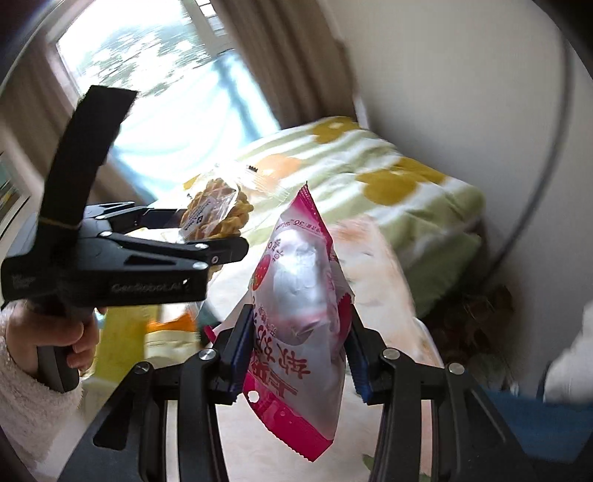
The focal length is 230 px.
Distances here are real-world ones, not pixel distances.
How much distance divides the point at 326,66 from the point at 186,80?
2.872 ft

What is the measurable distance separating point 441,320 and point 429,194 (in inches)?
15.75

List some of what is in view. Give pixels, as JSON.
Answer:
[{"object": "waffle packet", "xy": [219, 215]}]

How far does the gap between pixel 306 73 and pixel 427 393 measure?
151.2 cm

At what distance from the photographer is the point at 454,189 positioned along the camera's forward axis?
444mm

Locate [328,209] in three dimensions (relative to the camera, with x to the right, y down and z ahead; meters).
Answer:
(0.084, -0.116, 0.599)

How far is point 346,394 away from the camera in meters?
0.208

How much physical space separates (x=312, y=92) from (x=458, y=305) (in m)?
1.331

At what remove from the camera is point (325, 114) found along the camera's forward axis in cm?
124.8

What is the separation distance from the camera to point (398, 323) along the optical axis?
0.738 feet

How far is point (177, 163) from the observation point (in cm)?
137.0

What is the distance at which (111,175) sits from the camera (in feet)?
3.733

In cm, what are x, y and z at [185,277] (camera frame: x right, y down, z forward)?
(-5.1, 1.1, 9.4)

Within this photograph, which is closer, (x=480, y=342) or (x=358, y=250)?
(x=358, y=250)

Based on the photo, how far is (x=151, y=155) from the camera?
125.2 cm

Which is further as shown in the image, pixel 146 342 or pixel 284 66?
pixel 284 66

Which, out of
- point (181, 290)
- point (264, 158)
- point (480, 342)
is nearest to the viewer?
point (181, 290)

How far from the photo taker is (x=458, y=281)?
57.8 cm
